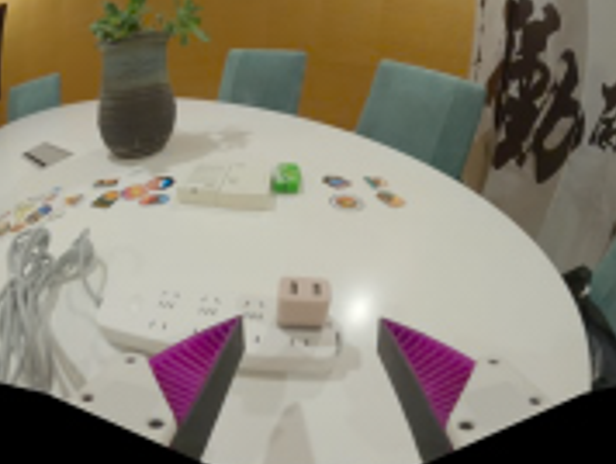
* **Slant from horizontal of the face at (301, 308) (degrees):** 86
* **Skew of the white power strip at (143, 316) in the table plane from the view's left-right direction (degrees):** 0
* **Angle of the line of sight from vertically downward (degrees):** 55
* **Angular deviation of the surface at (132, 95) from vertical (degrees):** 13
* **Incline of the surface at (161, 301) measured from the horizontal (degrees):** 2
